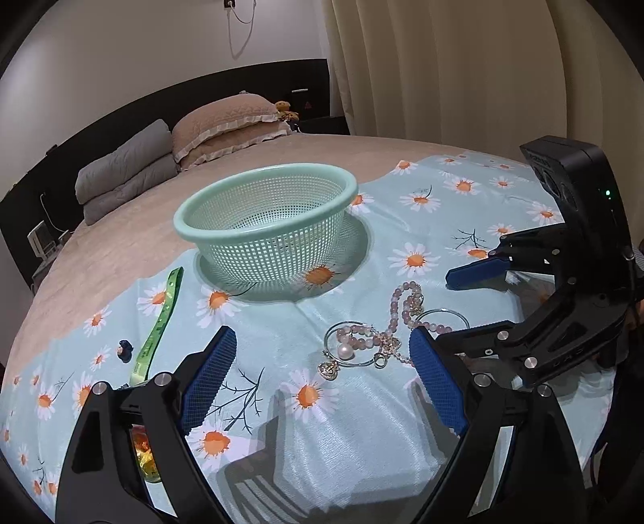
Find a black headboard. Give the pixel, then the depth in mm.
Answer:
[241,88], 1379 mm

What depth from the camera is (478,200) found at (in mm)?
324

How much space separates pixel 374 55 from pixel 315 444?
170.5cm

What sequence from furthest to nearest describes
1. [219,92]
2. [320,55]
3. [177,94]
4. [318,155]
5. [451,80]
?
1. [320,55]
2. [219,92]
3. [177,94]
4. [451,80]
5. [318,155]

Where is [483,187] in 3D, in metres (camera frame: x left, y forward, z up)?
(-0.278, 0.346, 0.129)

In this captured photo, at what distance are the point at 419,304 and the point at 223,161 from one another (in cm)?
110.9

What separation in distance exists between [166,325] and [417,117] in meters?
1.489

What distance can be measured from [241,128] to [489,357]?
1.469 metres

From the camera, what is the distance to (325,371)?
161 mm

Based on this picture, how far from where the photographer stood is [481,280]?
20.1 centimetres

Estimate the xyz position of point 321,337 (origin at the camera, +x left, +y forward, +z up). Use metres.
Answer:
(0.000, 0.188, -0.059)

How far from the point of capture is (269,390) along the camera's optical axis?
0.500 ft

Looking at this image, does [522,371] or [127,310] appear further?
[127,310]

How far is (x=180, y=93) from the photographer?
1.157 meters

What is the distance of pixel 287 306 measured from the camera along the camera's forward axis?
216 millimetres

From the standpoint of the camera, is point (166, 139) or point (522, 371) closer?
point (522, 371)

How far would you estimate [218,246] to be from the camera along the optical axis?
0.190m

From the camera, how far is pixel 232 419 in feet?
0.450
